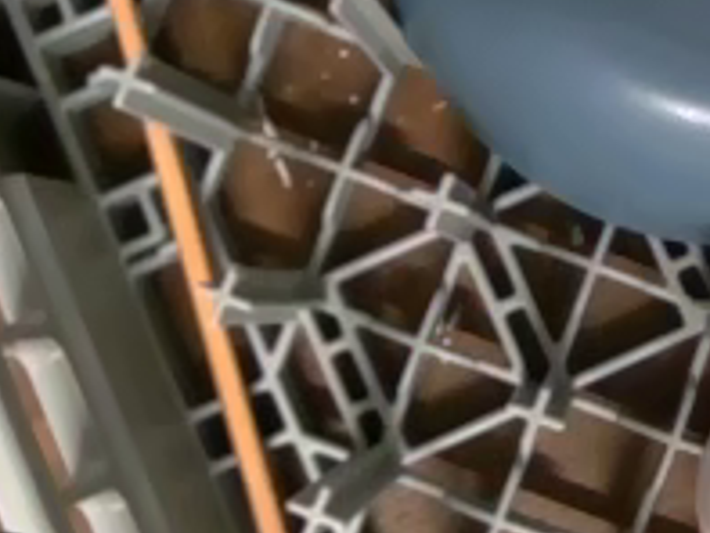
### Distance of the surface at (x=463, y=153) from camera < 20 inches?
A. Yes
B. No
A

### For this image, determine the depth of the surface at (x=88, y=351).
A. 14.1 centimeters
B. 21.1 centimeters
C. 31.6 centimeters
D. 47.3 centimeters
C

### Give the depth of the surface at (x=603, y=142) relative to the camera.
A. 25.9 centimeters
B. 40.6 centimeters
A

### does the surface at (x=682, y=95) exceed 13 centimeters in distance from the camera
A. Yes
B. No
A

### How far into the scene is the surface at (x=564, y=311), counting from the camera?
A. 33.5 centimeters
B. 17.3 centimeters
A

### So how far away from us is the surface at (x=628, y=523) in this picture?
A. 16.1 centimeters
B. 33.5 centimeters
B

